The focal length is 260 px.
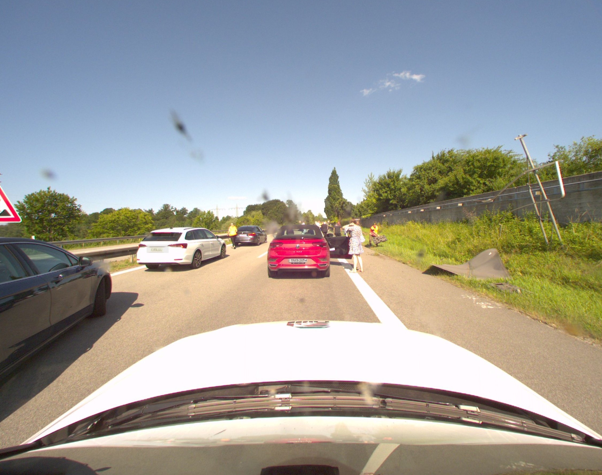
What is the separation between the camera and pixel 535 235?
855 cm

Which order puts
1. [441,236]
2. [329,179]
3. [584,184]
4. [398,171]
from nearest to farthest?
[584,184] < [441,236] < [398,171] < [329,179]

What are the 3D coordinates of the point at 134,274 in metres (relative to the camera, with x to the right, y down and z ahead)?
(-5.31, 1.14, 8.48)

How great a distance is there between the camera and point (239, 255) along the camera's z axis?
13.0 meters

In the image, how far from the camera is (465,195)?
51.3ft

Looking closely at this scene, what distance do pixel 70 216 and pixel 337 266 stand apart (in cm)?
3730

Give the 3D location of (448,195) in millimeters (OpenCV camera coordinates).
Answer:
(10480, -2981, 18127)

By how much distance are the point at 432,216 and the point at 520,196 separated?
7717 mm

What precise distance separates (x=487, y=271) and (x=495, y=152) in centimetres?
1130

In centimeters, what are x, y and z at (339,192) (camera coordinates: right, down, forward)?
(950, -1121, 6351)

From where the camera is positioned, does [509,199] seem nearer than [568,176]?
No

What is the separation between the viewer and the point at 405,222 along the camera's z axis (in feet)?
77.1

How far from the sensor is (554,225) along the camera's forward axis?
8.62 m

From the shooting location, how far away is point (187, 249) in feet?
28.6

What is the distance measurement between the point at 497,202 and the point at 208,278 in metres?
12.8

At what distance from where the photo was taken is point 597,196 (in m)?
7.65

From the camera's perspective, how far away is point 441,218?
17.0m

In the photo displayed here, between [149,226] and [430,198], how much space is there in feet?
133

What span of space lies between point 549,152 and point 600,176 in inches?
202

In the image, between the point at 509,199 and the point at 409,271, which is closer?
the point at 409,271

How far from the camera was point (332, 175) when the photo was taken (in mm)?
64168

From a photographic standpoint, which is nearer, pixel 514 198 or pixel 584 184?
pixel 584 184

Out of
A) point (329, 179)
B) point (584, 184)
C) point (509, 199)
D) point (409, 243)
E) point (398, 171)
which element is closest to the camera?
point (584, 184)
